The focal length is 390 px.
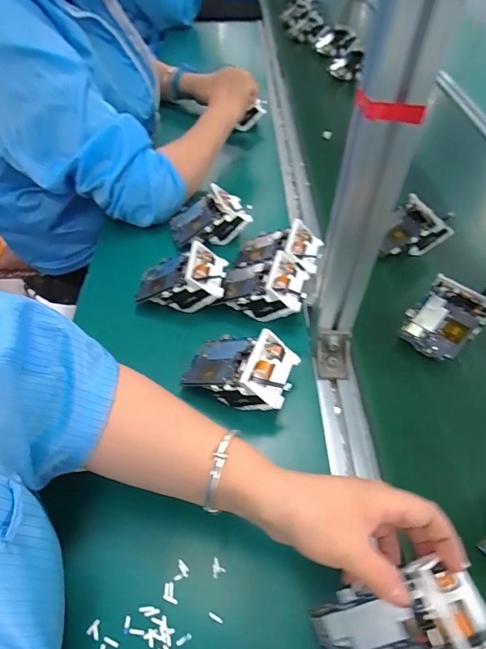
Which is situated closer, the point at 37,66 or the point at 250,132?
the point at 37,66

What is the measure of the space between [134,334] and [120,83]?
1.484 ft

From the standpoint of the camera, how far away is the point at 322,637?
244mm

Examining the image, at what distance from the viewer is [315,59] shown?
1265mm

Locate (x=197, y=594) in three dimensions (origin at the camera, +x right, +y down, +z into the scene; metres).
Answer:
(-0.037, 0.223, 0.292)

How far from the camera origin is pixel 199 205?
0.617 meters

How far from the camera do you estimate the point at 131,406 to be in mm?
290

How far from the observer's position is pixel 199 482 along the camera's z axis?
278 mm

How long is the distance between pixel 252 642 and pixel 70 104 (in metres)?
0.667

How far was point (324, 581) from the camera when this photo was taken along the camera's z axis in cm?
28.9

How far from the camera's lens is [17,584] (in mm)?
189

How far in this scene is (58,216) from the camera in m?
0.747

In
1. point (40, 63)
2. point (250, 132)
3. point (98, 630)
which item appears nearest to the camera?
point (98, 630)

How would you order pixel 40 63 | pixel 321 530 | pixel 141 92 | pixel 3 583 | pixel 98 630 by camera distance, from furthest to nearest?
pixel 141 92 → pixel 40 63 → pixel 98 630 → pixel 321 530 → pixel 3 583

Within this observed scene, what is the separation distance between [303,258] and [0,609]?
459 mm

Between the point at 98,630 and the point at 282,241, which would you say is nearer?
the point at 98,630

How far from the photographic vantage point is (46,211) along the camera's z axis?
29.35 inches

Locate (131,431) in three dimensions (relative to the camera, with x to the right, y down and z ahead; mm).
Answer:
(-84, 82, 280)

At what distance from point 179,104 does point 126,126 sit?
46.6 cm

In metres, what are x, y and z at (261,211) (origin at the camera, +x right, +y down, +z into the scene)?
(0.036, -0.209, 0.775)

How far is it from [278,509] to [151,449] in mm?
103

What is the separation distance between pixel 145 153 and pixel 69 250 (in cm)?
31.7

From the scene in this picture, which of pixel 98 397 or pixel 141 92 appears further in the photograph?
pixel 141 92
